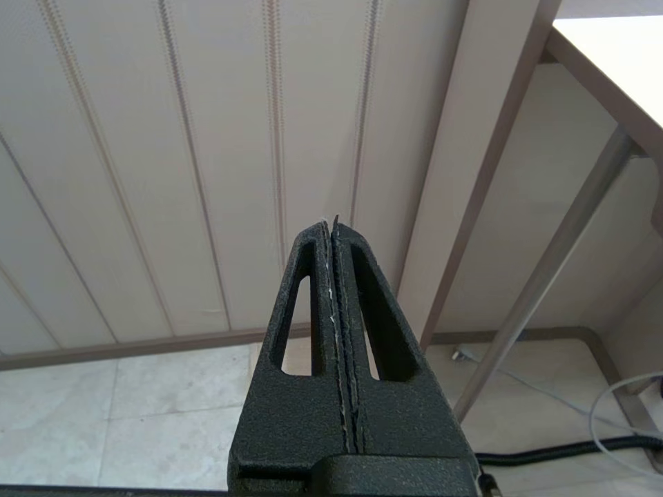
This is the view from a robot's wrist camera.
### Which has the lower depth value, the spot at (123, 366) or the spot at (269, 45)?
The spot at (269, 45)

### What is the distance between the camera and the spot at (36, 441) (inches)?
31.8 inches

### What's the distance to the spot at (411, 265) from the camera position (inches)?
32.5 inches

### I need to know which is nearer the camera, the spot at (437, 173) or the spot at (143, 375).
The spot at (437, 173)

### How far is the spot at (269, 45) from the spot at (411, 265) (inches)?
17.8 inches

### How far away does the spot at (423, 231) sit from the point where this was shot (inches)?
29.5 inches

